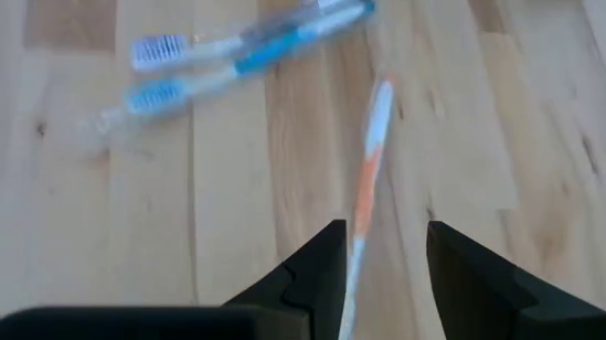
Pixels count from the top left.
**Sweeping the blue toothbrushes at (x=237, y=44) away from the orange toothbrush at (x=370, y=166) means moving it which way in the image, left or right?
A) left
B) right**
A

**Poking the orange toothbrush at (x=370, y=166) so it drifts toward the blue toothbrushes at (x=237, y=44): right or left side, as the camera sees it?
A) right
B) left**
A

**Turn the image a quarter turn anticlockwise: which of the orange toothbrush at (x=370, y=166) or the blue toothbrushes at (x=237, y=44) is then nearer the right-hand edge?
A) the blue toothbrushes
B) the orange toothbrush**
B

